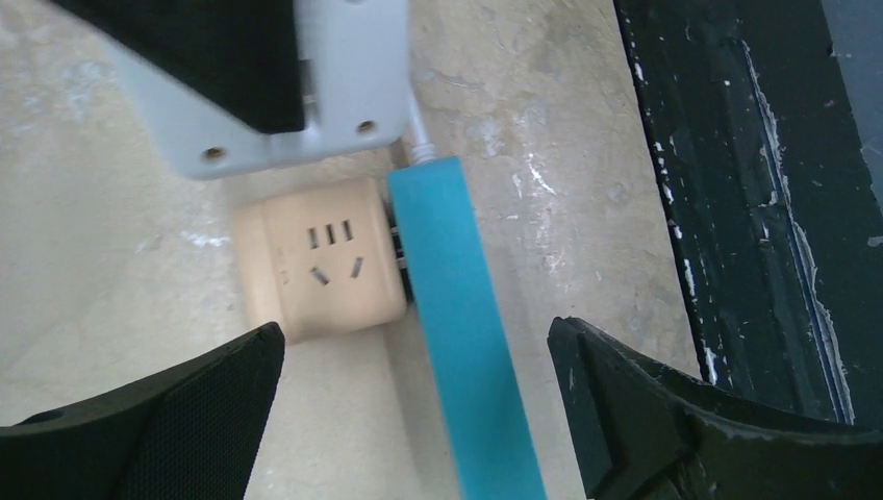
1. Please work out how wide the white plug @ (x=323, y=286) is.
approx. 2.2 in
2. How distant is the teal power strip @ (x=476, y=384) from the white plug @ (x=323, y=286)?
approx. 2.7 in
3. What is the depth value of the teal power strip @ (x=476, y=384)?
approx. 6.7 in
